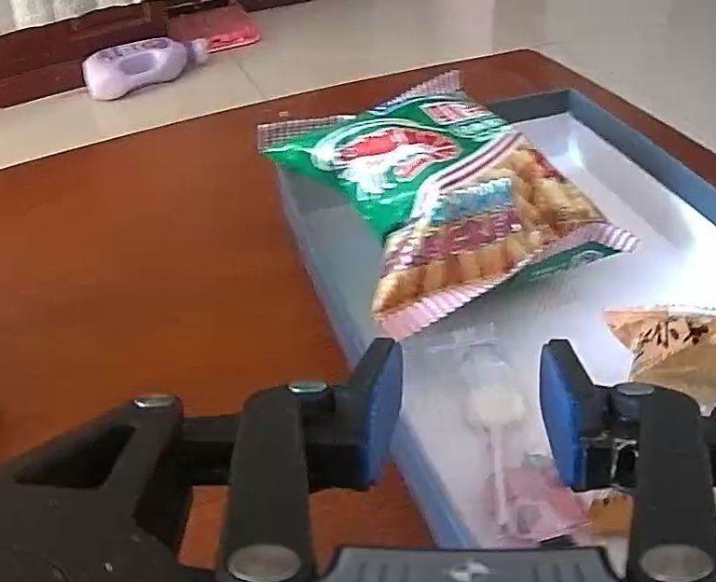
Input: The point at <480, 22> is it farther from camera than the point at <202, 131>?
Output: Yes.
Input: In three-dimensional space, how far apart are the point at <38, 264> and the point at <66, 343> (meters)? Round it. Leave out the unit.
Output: 0.07
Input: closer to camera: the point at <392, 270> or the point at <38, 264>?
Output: point at <392, 270>
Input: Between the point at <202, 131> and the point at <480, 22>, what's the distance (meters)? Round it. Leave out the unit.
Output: 1.73
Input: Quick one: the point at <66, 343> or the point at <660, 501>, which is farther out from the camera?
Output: point at <66, 343>
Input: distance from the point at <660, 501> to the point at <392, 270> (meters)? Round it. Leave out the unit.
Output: 0.17
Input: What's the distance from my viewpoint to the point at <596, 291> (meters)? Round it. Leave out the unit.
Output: 0.28
